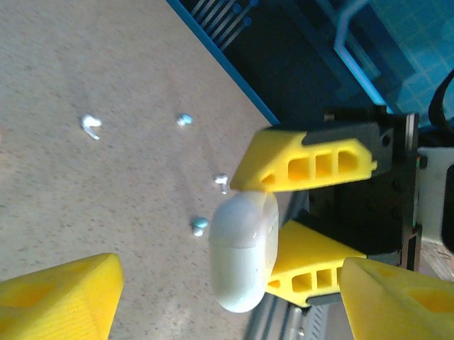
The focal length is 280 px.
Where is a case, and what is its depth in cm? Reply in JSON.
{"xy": [241, 248], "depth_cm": 9.3}
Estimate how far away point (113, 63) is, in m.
0.419
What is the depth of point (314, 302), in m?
0.143
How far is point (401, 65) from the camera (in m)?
0.566
